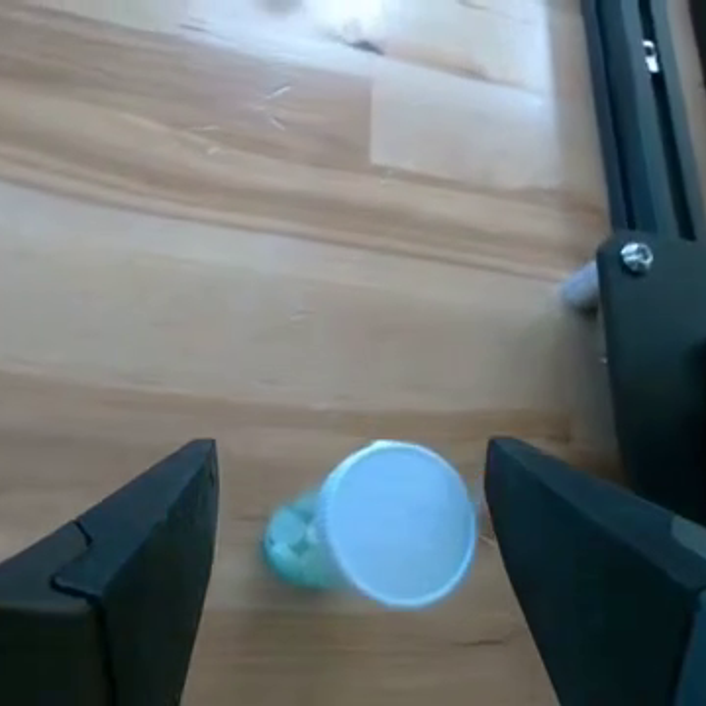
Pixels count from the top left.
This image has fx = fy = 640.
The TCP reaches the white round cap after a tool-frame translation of 0.5 cm to the right, 0.7 cm down and 0.7 cm back.
